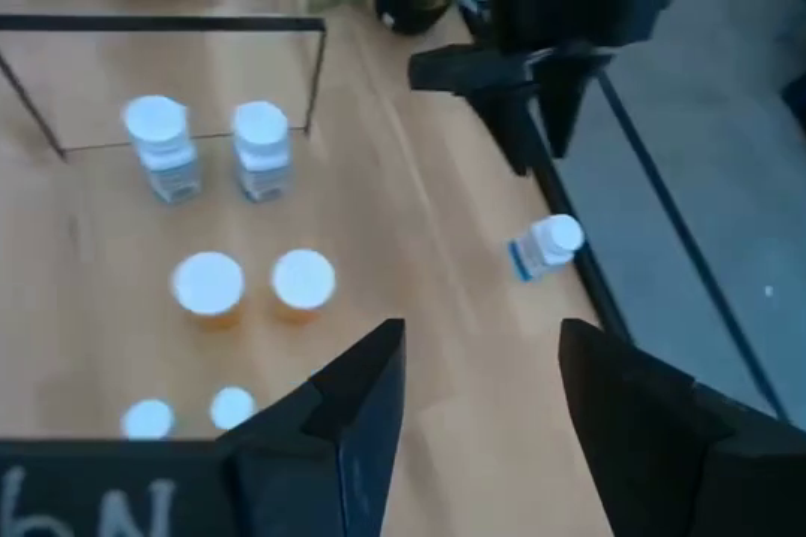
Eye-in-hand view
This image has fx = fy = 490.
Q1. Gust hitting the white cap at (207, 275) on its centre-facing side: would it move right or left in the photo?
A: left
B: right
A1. A

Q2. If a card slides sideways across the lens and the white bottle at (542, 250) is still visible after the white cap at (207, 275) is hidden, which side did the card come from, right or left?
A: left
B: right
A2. A

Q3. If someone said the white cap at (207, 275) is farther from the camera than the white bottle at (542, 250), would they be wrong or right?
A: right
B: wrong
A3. B

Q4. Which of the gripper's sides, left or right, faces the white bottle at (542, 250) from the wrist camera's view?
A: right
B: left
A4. A

